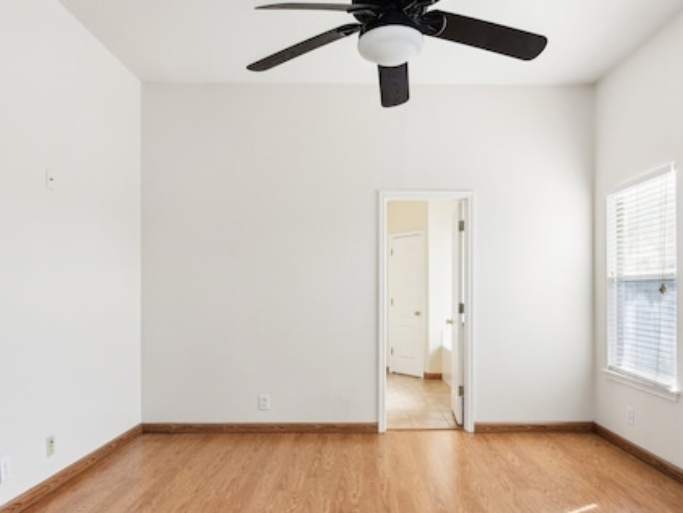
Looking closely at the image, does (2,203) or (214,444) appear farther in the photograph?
(214,444)

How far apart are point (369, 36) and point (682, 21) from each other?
2319 mm

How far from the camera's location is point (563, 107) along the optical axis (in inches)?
157

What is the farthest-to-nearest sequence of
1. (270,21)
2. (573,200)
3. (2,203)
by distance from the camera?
(573,200), (270,21), (2,203)

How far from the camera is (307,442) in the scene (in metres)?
3.64

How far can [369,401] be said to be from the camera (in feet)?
12.7

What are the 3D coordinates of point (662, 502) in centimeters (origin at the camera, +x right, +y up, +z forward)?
(180, -138, 245)

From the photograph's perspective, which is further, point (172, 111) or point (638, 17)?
point (172, 111)

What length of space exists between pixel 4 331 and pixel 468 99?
3.59 metres

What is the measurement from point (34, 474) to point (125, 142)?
2419 mm

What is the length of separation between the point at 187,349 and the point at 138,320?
454mm

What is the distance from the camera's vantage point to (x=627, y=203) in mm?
3450

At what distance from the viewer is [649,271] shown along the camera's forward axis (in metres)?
3.14

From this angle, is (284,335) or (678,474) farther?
(284,335)

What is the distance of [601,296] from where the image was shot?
375 centimetres

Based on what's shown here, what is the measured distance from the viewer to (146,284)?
158 inches

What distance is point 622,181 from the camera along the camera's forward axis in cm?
349

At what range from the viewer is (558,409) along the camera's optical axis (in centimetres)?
381

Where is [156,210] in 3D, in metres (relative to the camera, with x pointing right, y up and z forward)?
(-1.52, 0.37, 4.06)

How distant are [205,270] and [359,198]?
4.64 ft

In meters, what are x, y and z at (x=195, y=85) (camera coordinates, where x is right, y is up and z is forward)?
(-1.20, 1.41, 4.15)

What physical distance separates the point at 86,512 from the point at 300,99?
3245 mm

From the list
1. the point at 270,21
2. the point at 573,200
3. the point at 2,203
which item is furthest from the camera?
the point at 573,200
